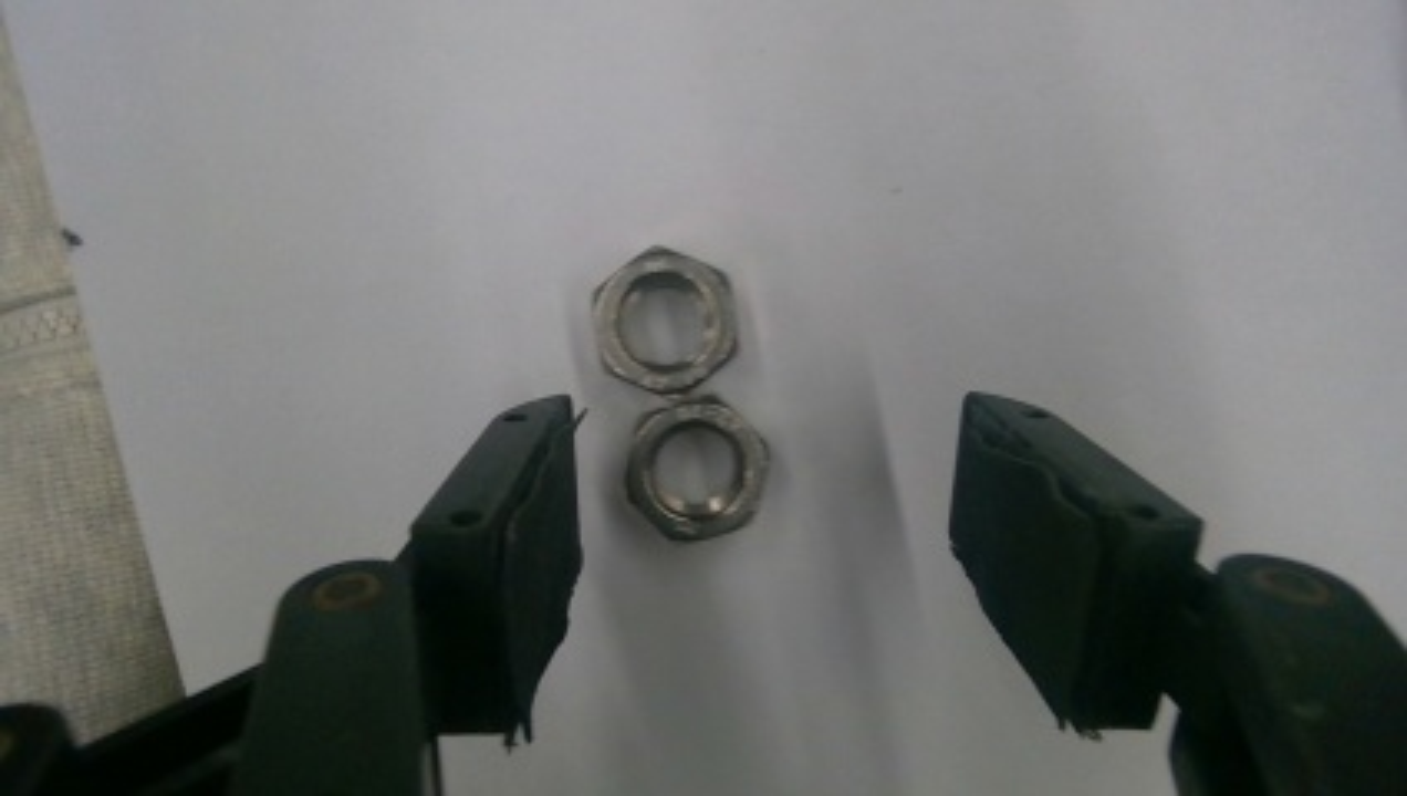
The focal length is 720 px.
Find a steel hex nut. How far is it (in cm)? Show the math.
Pixel: (662, 270)
Opposite edges: (665, 250), (665, 393)
Size in the image = 393 - 250 = 143 px
Actual size ≈ 2.2 cm
Depth = focal length · actual size / size in the image = 720 · 2.2 / 143 = 11.1 cm
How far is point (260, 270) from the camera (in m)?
0.117
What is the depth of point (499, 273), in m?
0.119
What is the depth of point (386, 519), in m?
0.119
